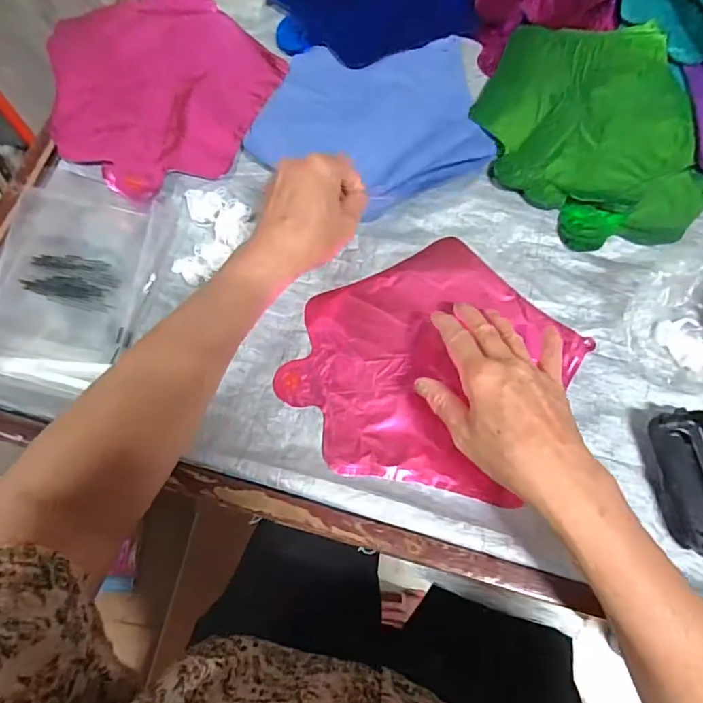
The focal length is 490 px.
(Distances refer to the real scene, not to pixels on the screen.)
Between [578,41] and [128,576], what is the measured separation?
45.33 inches

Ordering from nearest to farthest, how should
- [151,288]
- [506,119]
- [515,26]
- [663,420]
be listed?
[663,420] → [151,288] → [506,119] → [515,26]

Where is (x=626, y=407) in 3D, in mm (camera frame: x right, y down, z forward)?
(239, 49, 429)

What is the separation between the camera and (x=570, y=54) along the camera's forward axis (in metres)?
0.543

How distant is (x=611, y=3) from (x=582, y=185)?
0.275 meters

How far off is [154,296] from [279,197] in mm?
161

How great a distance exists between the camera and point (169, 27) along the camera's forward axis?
54.6 cm

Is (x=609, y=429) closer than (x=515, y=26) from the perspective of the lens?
Yes

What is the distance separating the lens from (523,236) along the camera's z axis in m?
0.480

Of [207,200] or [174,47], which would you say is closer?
[207,200]

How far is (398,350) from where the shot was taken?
44.0cm

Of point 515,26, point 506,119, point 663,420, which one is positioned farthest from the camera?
point 515,26

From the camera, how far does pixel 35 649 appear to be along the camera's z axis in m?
0.219

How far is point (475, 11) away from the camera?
0.569 m

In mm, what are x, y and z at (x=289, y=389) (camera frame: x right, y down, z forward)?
(-53, 33, 427)

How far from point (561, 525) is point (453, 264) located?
0.257 m

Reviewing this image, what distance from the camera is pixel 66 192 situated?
1.557 ft

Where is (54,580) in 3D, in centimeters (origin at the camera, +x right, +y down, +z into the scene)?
(-15.0, 11.6, 24.8)

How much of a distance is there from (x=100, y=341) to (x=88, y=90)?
0.267 metres

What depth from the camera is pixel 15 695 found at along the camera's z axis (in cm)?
20.6

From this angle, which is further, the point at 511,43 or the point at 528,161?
the point at 511,43

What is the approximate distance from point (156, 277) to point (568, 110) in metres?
0.452

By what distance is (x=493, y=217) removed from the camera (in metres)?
0.487
